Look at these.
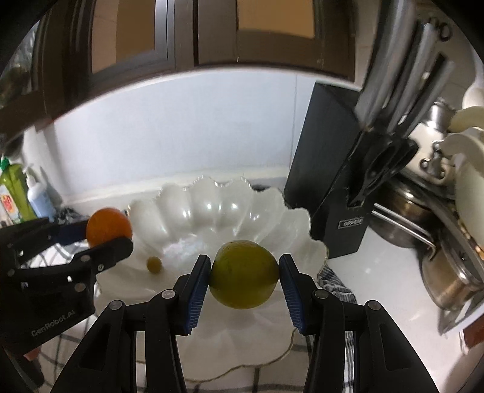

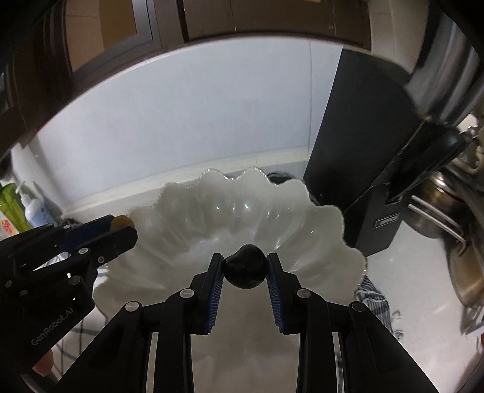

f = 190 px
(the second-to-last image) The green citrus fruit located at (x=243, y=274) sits 104mm from the camera.
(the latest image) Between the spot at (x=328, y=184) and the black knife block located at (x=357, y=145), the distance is 83mm.
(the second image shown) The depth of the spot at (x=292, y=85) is 222mm.
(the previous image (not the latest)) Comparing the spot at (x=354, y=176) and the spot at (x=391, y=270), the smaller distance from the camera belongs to the spot at (x=354, y=176).
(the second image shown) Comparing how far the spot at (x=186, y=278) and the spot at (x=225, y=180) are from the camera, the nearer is the spot at (x=186, y=278).
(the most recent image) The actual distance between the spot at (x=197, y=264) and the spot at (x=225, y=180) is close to 119mm.
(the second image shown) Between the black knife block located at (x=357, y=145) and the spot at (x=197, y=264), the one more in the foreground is the black knife block located at (x=357, y=145).
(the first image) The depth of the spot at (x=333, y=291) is 206mm.
